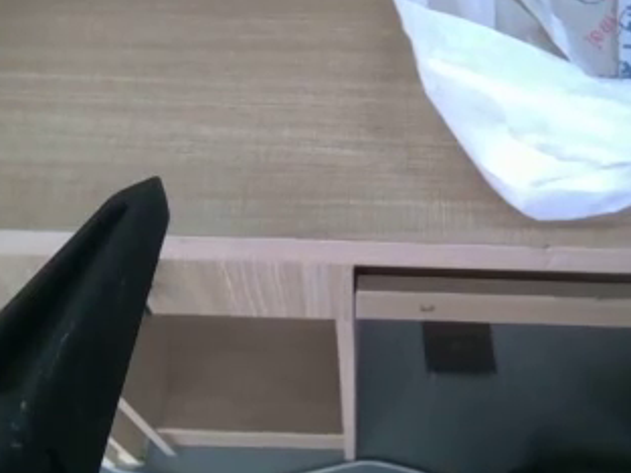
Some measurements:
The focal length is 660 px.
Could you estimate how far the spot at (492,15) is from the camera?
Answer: 18.4 in
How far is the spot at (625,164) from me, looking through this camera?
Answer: 14.7 in
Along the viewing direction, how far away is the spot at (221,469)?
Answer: 40.1 in
